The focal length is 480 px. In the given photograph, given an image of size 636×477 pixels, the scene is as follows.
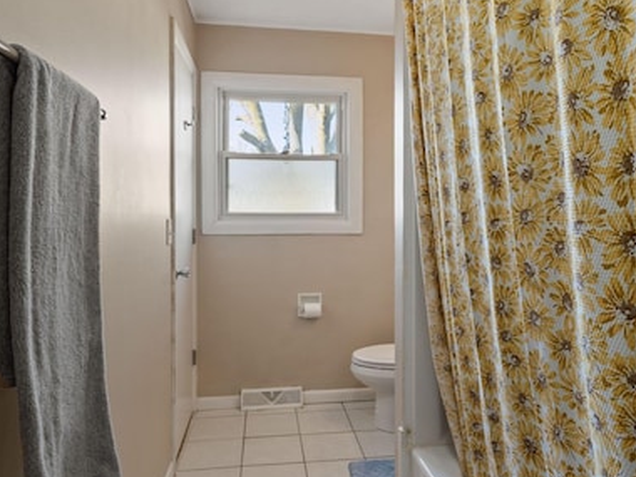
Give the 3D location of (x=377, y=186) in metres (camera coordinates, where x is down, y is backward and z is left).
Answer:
(-0.34, -3.14, -0.39)

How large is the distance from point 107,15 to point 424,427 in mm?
1496

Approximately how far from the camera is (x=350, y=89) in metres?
3.09

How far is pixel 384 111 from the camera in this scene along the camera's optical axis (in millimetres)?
3130

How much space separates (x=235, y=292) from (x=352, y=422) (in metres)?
1.06

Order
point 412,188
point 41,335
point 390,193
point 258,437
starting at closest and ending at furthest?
point 41,335, point 412,188, point 258,437, point 390,193

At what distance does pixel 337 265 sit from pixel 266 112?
1.08 metres

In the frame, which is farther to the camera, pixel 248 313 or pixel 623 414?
pixel 248 313

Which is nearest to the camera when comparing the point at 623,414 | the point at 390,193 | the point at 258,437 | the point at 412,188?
the point at 623,414

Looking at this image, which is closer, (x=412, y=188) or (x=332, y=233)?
(x=412, y=188)

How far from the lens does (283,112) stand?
3.15 metres

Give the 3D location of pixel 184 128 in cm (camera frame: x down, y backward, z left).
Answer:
(-58, -260, 70)

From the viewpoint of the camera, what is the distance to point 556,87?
72 cm

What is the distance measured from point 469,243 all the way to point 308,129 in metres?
2.28

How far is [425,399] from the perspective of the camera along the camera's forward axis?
4.73 feet

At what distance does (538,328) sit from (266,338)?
2.44 metres

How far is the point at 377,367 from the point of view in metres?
2.65

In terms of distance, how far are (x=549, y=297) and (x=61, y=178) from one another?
82 cm

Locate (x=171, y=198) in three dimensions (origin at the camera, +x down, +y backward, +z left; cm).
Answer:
(-18, -227, 67)

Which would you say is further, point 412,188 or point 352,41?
point 352,41

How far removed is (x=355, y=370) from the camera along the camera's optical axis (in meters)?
2.73

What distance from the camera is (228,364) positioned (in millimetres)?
3063

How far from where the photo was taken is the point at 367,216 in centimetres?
314
